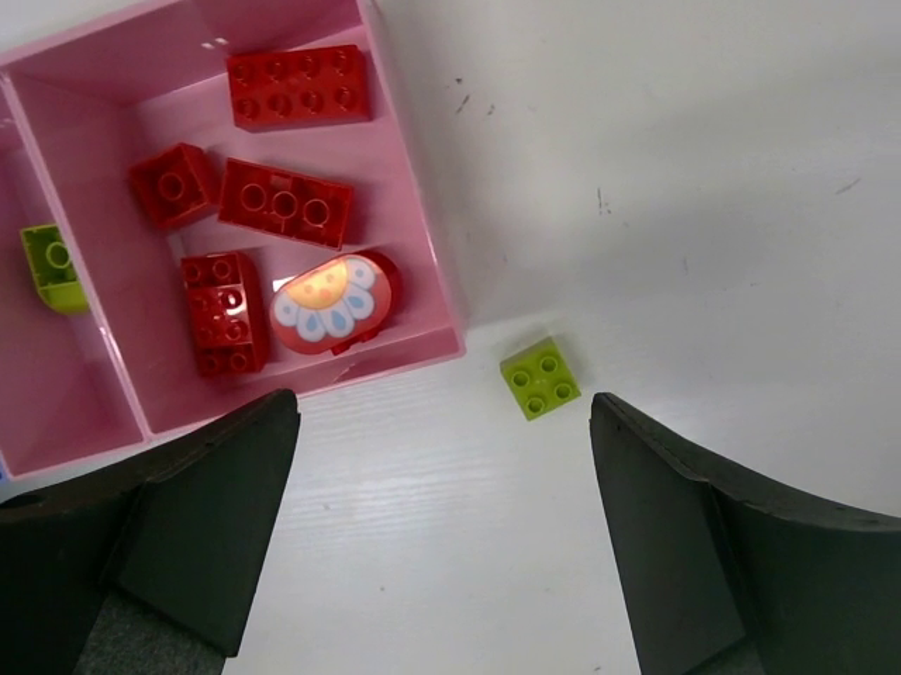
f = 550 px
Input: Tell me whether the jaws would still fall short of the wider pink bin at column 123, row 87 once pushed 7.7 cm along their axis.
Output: yes
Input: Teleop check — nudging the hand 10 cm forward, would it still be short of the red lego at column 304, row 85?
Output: yes
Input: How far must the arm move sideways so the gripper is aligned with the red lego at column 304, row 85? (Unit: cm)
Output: left by 7.1 cm
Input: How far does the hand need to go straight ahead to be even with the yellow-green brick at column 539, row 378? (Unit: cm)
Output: 8.5 cm
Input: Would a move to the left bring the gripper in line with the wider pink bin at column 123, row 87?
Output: yes
